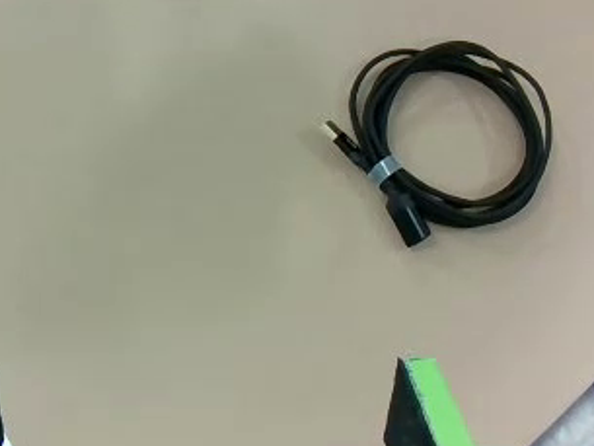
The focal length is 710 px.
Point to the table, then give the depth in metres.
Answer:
[37, 197], 0.423 metres

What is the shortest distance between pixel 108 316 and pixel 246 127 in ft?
0.496

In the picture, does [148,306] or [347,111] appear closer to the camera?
[148,306]

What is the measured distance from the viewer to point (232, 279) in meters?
0.422

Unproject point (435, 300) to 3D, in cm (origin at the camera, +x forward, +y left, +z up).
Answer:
(43.3, -8.7, -4.9)

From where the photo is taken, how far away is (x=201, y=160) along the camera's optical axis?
0.444 metres

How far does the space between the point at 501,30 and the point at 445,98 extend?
8.3 cm

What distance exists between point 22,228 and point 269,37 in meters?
0.214

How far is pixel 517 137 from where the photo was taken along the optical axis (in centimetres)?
47.6

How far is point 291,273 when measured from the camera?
1.400 ft

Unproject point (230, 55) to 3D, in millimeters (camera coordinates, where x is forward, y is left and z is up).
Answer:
(471, 44, 115)

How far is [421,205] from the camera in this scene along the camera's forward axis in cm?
43.8

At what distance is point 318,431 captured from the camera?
39.8cm

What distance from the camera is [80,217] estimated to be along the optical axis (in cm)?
42.2

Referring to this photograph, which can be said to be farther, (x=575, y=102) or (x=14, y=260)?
(x=575, y=102)

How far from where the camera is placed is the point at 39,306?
40.1 centimetres

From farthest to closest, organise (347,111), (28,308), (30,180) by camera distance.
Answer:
(347,111) > (30,180) > (28,308)

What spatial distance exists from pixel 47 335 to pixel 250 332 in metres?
0.122
